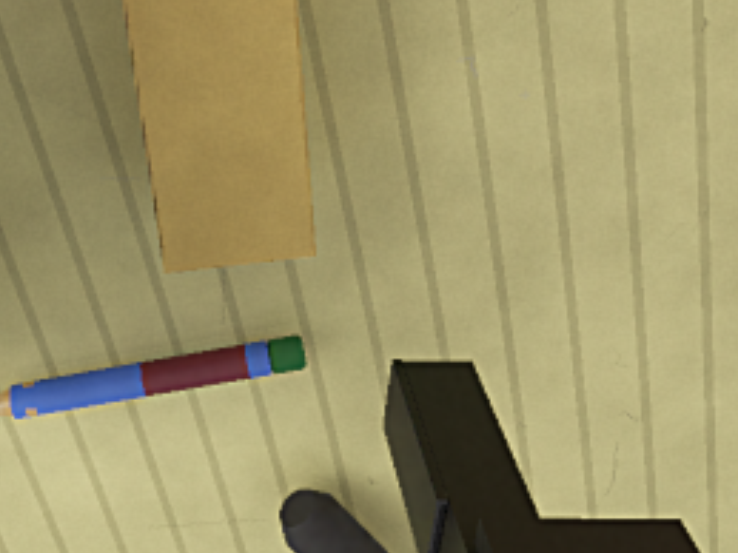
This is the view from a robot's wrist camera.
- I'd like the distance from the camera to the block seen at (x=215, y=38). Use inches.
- Roughly 7.8 in
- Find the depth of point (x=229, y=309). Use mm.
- Roughly 272 mm
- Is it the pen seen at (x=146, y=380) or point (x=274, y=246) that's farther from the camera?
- The pen seen at (x=146, y=380)
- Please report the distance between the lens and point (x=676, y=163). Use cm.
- Roughly 27.0 cm
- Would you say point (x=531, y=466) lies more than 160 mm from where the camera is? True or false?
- True
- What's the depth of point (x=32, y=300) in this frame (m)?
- Roughly 0.260 m
